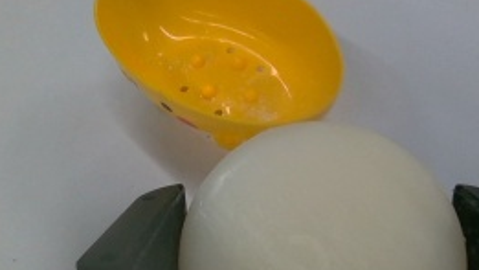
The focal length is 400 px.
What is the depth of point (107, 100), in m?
0.225
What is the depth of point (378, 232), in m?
0.075
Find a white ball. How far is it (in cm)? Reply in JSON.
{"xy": [323, 254], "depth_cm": 7.3}
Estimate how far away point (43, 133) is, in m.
0.219
